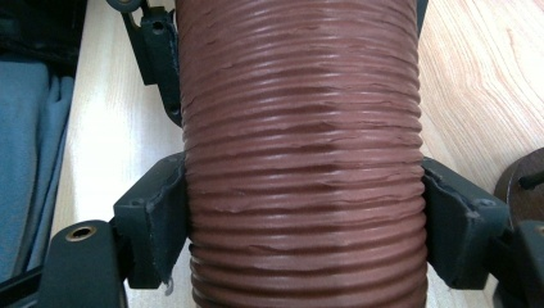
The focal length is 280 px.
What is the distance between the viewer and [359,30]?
61 mm

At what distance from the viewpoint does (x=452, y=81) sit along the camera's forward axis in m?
0.21

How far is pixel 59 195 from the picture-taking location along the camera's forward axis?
0.18m

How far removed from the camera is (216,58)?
0.06 m

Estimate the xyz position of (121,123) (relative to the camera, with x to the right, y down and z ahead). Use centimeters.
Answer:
(-10.8, -2.2, 20.0)

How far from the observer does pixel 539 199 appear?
0.510 ft

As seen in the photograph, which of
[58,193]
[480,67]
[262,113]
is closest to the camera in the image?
[262,113]

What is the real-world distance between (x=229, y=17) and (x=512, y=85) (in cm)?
23.6

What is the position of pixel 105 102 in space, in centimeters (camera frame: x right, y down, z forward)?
(-12.5, -4.0, 20.9)

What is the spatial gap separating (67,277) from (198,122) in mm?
41

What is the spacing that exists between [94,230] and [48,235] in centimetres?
14.8

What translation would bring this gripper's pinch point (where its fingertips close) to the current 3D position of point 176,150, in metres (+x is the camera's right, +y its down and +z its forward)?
(-0.073, -0.011, 0.077)

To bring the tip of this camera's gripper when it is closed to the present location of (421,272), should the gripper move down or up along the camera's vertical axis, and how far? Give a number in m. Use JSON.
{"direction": "down", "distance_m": 0.020}

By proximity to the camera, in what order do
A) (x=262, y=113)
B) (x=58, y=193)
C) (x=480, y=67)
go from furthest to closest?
(x=480, y=67), (x=58, y=193), (x=262, y=113)

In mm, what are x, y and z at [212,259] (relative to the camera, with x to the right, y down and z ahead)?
(-14, 25, 66)

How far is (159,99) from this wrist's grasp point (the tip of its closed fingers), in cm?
14.2

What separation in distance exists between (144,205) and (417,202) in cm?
6.5

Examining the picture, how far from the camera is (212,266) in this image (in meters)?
0.07

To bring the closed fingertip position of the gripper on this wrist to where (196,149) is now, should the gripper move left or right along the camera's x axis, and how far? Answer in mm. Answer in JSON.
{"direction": "left", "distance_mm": 28}

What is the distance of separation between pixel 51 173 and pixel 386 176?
0.21 m

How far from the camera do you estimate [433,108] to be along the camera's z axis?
0.20 m

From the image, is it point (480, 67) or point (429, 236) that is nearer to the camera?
point (429, 236)

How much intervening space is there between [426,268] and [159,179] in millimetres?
73

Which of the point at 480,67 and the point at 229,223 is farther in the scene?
the point at 480,67

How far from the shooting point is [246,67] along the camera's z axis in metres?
0.06

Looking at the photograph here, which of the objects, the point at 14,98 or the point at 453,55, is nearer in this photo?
the point at 14,98

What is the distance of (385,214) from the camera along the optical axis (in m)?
0.06
